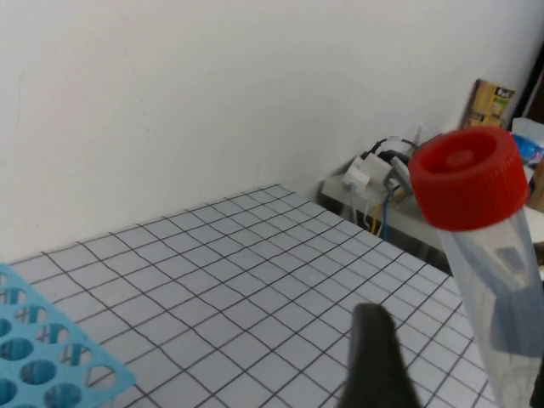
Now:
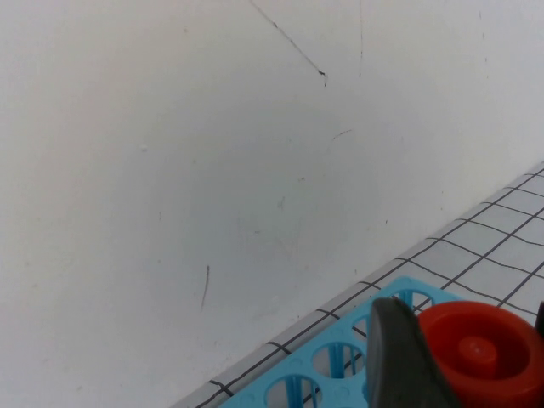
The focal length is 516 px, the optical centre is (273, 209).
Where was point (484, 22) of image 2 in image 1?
[142, 100]
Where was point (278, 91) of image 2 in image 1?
out of view
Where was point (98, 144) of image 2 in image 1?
out of view
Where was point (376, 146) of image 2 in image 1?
[26, 167]
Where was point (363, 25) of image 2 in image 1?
[18, 89]
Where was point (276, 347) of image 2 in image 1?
out of view
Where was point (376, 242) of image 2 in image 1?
[20, 231]
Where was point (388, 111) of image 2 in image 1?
[40, 145]
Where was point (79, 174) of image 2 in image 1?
out of view
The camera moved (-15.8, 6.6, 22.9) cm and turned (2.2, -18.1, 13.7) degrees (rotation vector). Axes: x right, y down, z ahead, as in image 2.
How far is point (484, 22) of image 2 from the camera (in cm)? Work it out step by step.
In image 1: (142, 100)
Lens distortion: small
Without the rotation = (142, 100) rotated by (-2.2, 18.1, -13.7) degrees = (288, 138)
Parallax in x = 288 - 484 = -196 px
Pixels from centre = 288 - 273 = 15 px
Depth = (focal length · move right - pixels from centre · move ahead) / parallax = (516 · (-15.8) - 15 · 22.9) / (-196) = (-8152.8 - 343.5) / (-196) = -8496.3 / (-196) = 43.3 cm
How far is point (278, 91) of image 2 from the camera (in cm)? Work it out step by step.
In image 1: out of view, so can't triangulate
Estimated depth ≈ 31.1 cm
